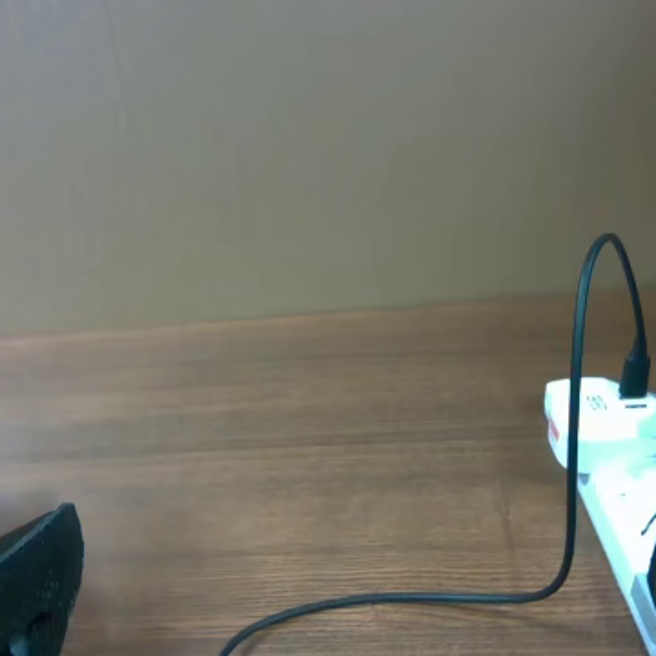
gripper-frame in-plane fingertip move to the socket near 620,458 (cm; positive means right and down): [14.1, 13.3]
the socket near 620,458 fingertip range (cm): 27.8
